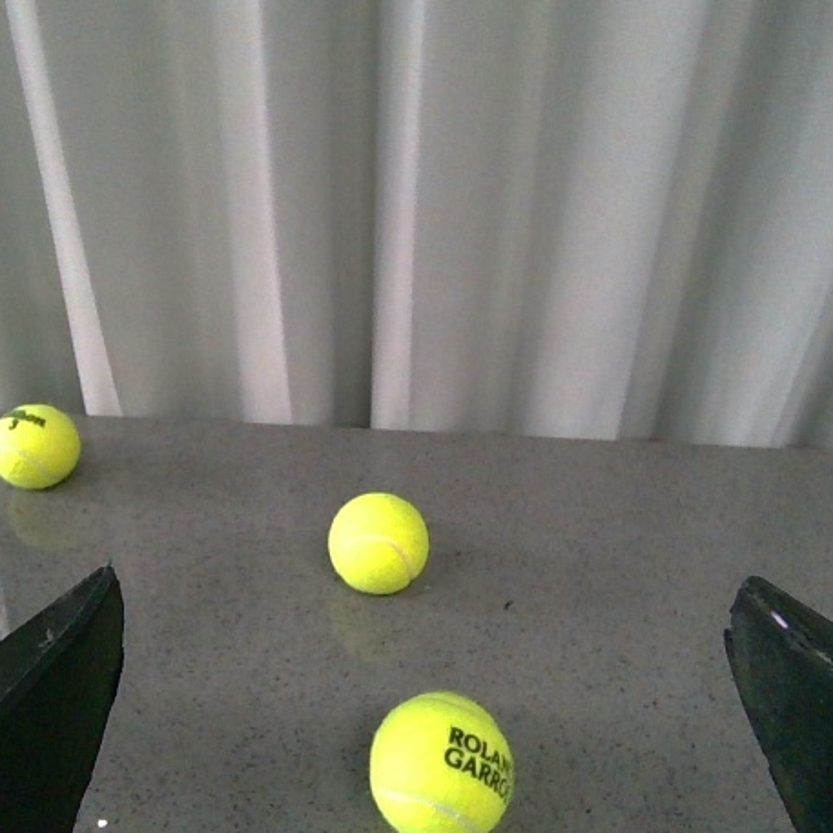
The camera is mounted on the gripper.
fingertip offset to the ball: 2.9 cm right, 21.3 cm down, 12.0 cm forward
